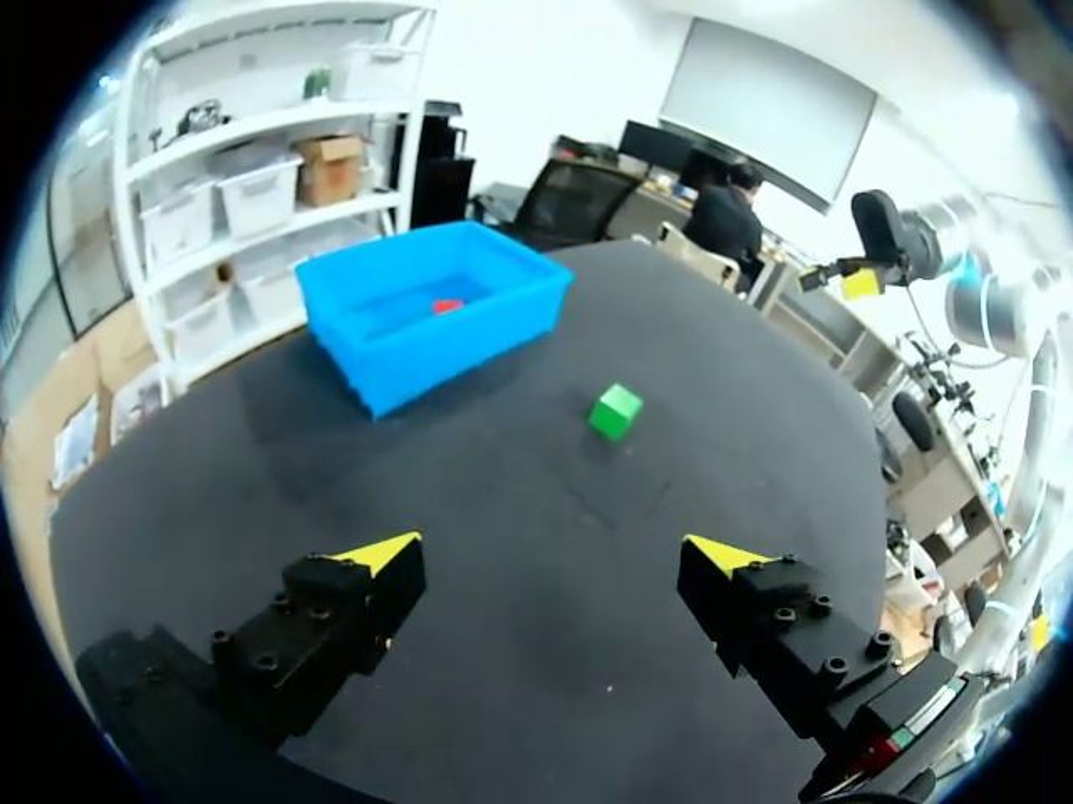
Question: To push the blue plastic box at (371,293) off the nearer of the photo's left and right edges, which side of it do I poke, right or left?
Answer: right

Question: To tow the blue plastic box at (371,293) closer to the centre of the photo, which side of it should the rope be tied to, left or right?
Answer: right

